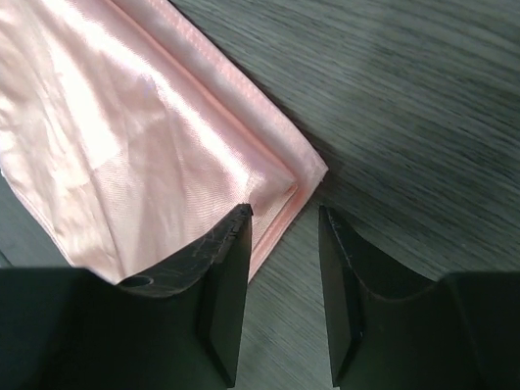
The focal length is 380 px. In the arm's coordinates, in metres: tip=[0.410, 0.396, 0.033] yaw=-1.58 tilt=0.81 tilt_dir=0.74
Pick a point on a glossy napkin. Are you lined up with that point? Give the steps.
Glossy napkin: pixel (133, 134)
Going straight down, the gripper lands at: (296, 206)
Gap right in the picture ≈ -0.104 m
Gap up in the picture ≈ 0.017 m
Picture right, in the arm's axes = (cos(yaw), sin(yaw)) = (cos(-1.58), sin(-1.58)) = (-0.009, -1.000)
Picture up, in the arm's axes = (-sin(yaw), cos(yaw)) = (1.000, -0.009)
Move = gap right · picture right + gap up · picture up = -0.104 · (-0.009, -1.000) + 0.017 · (1.000, -0.009) = (0.018, 0.104) m
New position = tip + move = (0.410, 0.396) + (0.018, 0.104) = (0.428, 0.500) m
Distance to move = √(0.018² + 0.104²) = 0.106 m
Lined up (within 0.02 m)? 0.106 ≥ 0.02, so no
